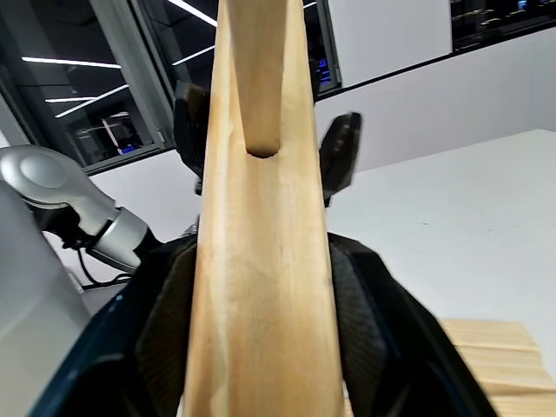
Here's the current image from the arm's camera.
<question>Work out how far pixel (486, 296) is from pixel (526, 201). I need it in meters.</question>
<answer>0.253 meters.</answer>
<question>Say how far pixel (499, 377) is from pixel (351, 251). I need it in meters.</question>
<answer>0.255 meters.</answer>
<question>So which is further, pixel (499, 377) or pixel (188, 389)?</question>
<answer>Pixel (499, 377).</answer>
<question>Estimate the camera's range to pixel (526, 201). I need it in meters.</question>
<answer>0.441 meters.</answer>
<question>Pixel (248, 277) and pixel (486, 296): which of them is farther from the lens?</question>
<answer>Pixel (486, 296).</answer>
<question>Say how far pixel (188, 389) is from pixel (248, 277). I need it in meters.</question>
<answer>0.031 meters.</answer>
